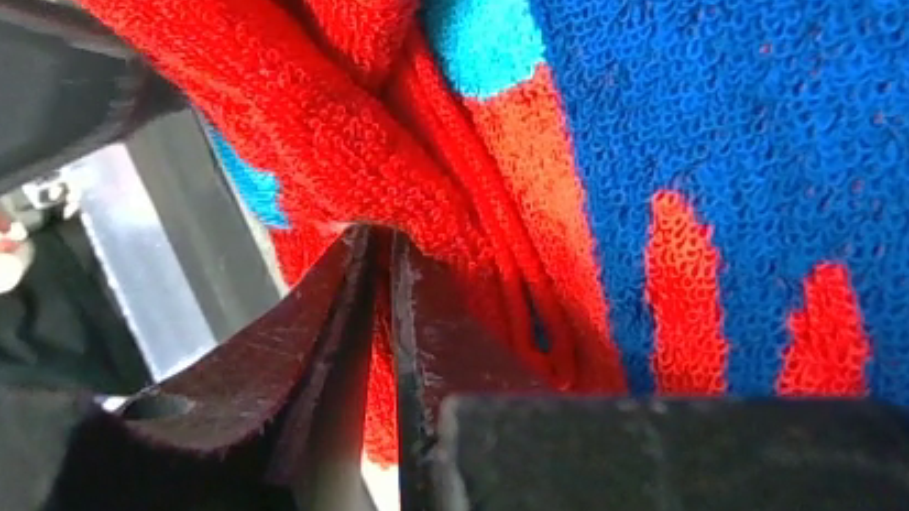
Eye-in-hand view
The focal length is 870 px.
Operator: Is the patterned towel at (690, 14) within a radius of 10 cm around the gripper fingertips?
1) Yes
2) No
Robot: 1
